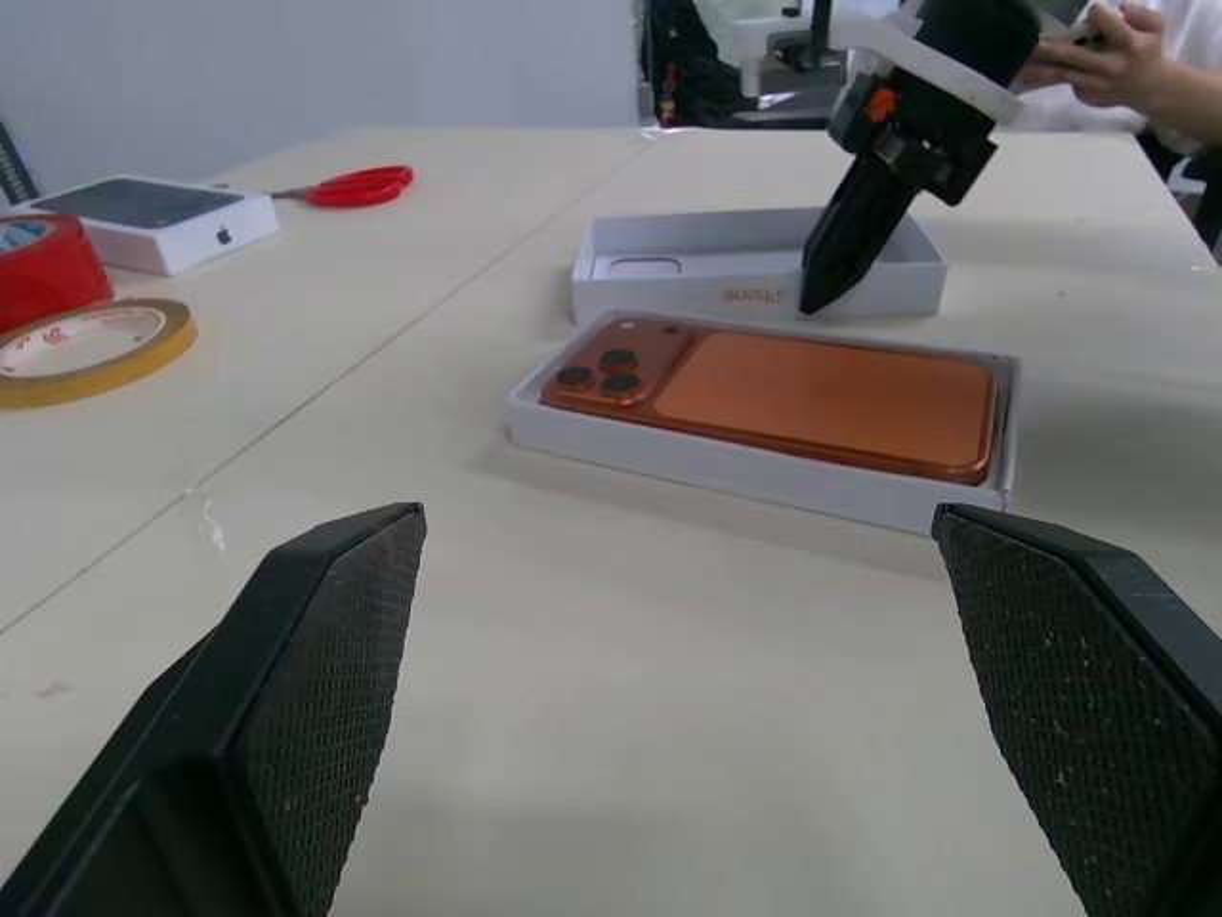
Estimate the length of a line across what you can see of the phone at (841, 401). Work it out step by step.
Physical size ≈ 15.6 cm
Opposite edges: (570, 359), (996, 425)
Apparent size = √((996 - 570)² + (425 - 359)²) = 431 px
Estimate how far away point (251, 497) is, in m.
0.277
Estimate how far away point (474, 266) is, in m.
0.462
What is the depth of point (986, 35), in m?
0.270
